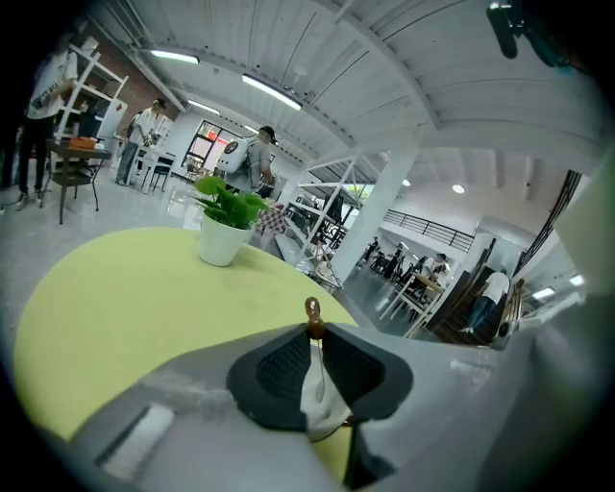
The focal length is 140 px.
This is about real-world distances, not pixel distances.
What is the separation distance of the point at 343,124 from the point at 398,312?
345.9 cm

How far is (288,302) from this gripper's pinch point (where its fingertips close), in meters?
0.209

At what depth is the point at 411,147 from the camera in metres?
1.439

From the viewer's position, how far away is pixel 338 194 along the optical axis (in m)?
1.627

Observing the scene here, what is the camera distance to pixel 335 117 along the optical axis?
209.7 centimetres

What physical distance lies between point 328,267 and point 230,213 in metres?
1.335

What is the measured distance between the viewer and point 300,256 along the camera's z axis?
69.58 inches

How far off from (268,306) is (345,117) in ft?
9.938

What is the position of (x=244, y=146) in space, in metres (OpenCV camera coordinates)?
(-0.673, -1.042, 1.223)

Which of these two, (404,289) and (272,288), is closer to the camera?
(272,288)

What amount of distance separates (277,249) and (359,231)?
161.4 centimetres

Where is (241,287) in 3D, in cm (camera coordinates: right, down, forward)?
(-13.4, 7.6, 26.1)

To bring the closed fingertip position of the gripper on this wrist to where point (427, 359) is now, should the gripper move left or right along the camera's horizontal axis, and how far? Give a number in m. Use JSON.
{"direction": "right", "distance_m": 0.047}

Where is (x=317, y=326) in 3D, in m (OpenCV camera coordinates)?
(0.005, 0.054, 0.094)

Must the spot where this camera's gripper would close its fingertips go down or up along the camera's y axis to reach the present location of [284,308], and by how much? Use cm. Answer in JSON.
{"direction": "down", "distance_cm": 6.7}

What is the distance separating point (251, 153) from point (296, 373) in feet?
5.792

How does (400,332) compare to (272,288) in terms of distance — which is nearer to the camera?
(272,288)

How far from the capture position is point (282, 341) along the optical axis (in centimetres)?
7.2

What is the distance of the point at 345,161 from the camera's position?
1735mm

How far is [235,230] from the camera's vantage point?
25.4 centimetres

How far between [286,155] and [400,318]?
508.1 cm

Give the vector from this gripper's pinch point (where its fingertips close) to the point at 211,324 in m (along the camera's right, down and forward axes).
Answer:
(-0.139, 0.047, 0.047)

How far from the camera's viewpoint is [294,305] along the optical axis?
30.2 centimetres

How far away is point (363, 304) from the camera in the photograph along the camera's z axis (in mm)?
1784

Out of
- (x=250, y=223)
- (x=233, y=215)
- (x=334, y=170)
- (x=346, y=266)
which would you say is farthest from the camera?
(x=334, y=170)

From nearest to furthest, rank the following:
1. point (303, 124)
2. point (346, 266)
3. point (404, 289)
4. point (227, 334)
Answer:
point (227, 334), point (404, 289), point (346, 266), point (303, 124)

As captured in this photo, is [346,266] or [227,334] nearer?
[227,334]
